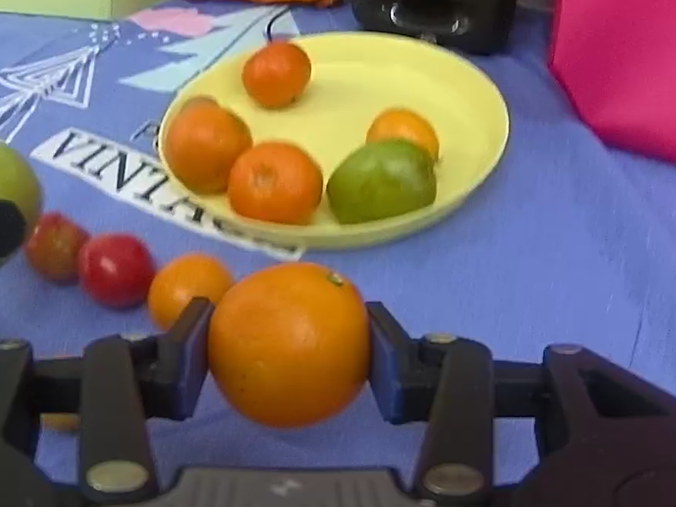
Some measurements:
**Question:** After a quarter turn clockwise of the image, which of the green fruit seen at (383, 177) or the small orange seen at (288, 333) lies closer to the right edge?
**Answer:** the green fruit

**Question:** Using a camera frame where z increases straight out from the lens, is the z value of the small orange seen at (288, 333) larger than that of the green fruit seen at (383, 177)?
**Answer:** no

